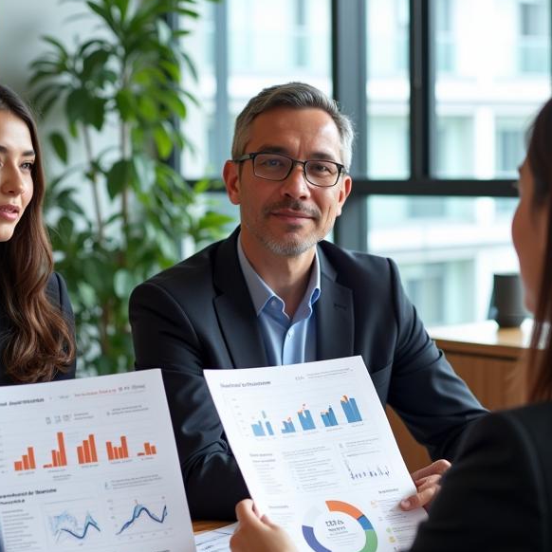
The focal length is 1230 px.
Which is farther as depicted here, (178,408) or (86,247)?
(86,247)

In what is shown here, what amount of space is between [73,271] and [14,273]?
84.4 inches

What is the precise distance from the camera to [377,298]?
2634mm

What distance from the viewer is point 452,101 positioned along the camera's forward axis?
15.5 ft

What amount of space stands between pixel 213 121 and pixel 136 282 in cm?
107

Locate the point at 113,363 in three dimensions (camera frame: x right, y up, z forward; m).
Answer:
(-0.65, -0.35, 4.92)

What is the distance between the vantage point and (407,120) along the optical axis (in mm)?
4878

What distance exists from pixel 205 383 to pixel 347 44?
2.90 metres

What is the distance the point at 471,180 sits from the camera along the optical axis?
4.63 metres

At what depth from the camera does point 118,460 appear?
1709 millimetres

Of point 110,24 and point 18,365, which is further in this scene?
point 110,24

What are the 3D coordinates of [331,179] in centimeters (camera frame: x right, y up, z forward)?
(12, 21, 269)

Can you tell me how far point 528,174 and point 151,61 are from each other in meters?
4.11

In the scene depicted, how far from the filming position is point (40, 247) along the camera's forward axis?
2.76m

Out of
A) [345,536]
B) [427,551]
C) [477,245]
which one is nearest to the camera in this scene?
[427,551]

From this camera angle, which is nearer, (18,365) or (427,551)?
(427,551)

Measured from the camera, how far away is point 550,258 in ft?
4.27

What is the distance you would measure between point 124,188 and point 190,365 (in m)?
2.57

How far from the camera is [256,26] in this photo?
5416 mm

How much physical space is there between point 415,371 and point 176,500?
0.97 meters

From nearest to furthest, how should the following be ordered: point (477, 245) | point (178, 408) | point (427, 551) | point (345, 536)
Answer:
point (427, 551), point (345, 536), point (178, 408), point (477, 245)

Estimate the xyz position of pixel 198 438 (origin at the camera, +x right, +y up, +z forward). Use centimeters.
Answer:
(-15, -31, 231)

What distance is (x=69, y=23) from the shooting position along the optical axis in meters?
5.39
